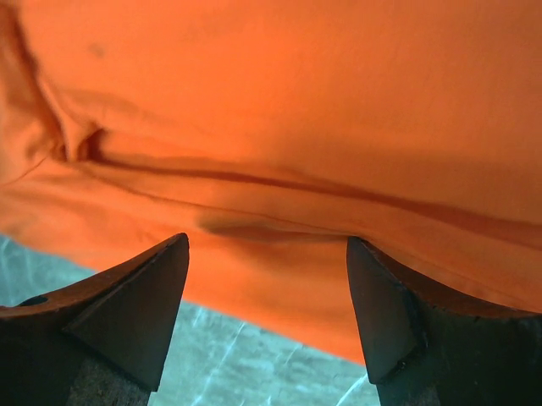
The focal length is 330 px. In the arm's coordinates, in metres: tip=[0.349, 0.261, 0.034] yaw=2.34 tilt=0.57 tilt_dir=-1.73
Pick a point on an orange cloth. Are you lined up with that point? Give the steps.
Orange cloth: pixel (272, 130)
Where the gripper would land: (276, 229)
Error right in the picture: about -0.004 m
Error up in the picture: about 0.047 m
Picture right, in the arm's axes = (cos(yaw), sin(yaw)) = (cos(2.34), sin(2.34)) = (-0.696, 0.718)
Picture up, in the arm's axes = (-sin(yaw), cos(yaw)) = (-0.718, -0.696)
Move = error right * picture right + error up * picture up = -0.004 * (-0.696, 0.718) + 0.047 * (-0.718, -0.696) = (-0.031, -0.036) m
Goal = tip + move = (0.349, 0.261) + (-0.031, -0.036) = (0.318, 0.225) m
Distance to move = sqrt((-0.031)^2 + (-0.036)^2) = 0.048 m
Lined up (within 0.02 m)? 0.048 >= 0.02, so no
